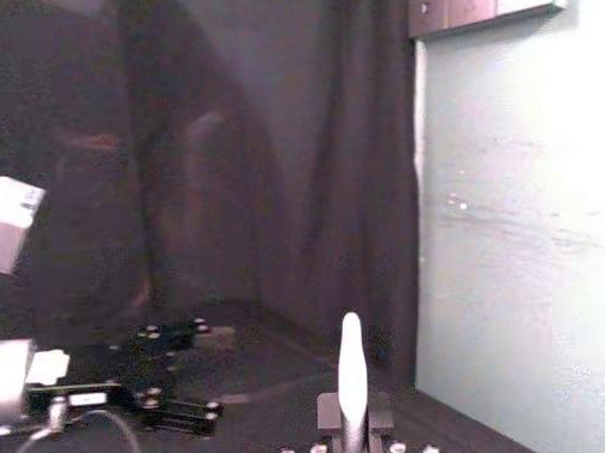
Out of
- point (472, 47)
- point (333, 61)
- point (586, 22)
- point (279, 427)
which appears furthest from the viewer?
point (333, 61)

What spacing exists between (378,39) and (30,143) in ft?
1.947

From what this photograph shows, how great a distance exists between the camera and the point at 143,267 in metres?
0.820

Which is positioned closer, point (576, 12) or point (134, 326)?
point (576, 12)

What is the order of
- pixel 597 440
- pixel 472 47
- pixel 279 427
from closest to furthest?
pixel 279 427, pixel 597 440, pixel 472 47

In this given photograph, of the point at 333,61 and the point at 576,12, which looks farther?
the point at 333,61

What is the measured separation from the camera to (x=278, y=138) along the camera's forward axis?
0.855 meters

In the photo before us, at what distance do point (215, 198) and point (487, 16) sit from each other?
1.750ft

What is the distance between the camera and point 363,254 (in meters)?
0.918

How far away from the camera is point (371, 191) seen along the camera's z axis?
2.917 feet

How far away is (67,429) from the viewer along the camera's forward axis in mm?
483

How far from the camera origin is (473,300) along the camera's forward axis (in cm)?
83.6

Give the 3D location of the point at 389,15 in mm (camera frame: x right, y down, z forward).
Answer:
(155, -378, 841)

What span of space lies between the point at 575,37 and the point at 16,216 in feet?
2.343

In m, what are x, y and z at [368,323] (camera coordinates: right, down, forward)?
(0.131, 0.193, 0.933)

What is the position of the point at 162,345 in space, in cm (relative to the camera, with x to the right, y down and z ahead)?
(-11.3, 9.7, 38.8)

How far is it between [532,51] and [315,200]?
43.1 centimetres

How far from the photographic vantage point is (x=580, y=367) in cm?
69.0

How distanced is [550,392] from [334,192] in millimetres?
493

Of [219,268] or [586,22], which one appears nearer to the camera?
[586,22]

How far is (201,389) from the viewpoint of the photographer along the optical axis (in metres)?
0.567

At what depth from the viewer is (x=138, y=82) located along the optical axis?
75.3 centimetres

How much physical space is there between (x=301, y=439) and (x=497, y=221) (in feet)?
1.653
